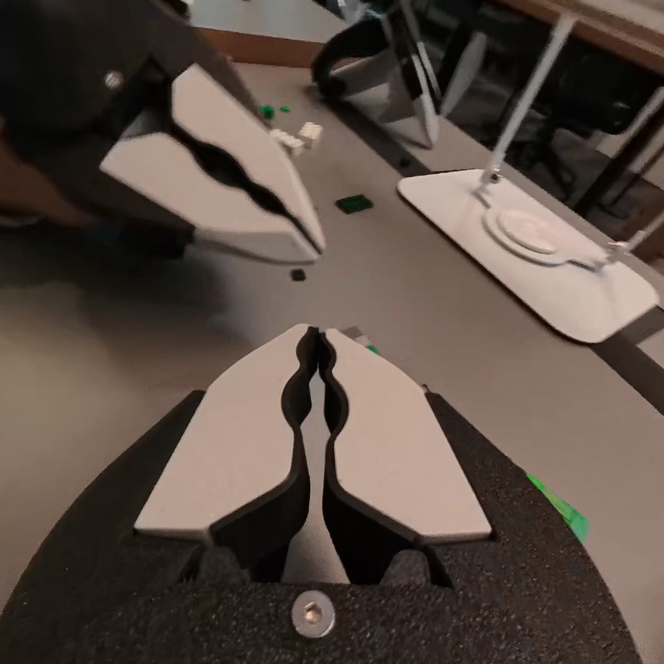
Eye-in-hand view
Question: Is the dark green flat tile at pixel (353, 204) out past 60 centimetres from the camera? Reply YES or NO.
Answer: NO.

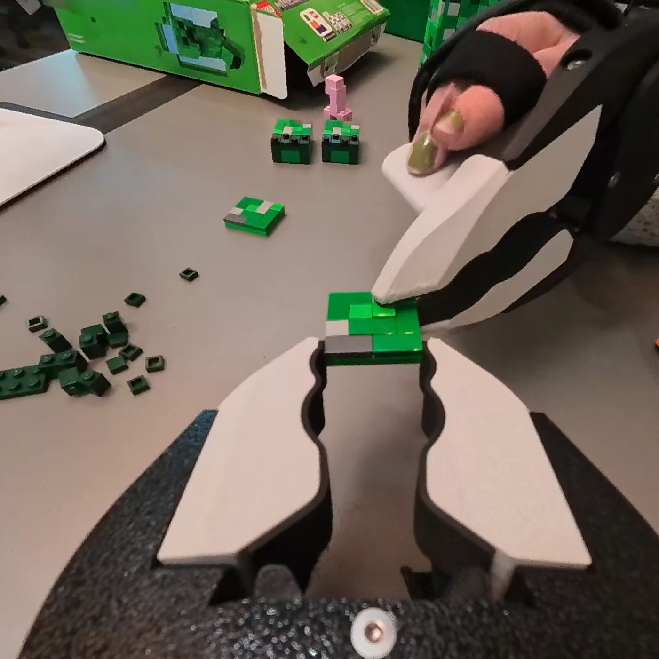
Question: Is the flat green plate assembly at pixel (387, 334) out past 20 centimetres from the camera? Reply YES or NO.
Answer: NO.

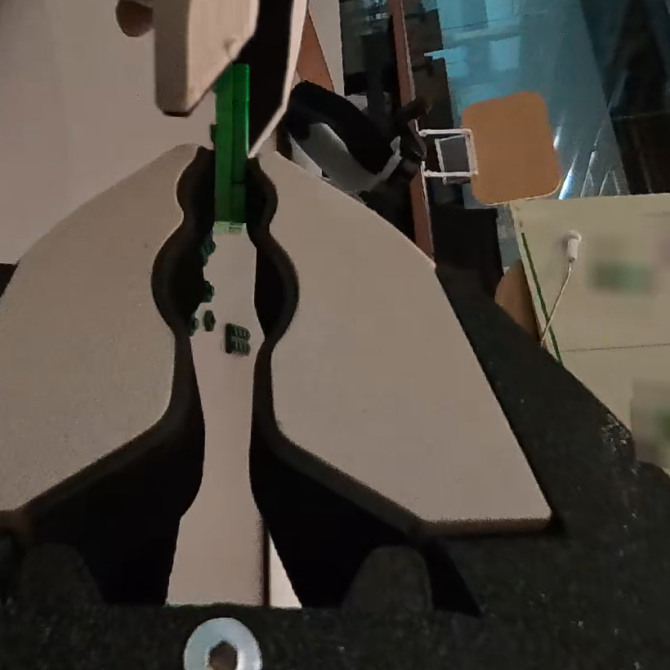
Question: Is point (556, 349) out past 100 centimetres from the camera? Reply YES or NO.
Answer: NO.

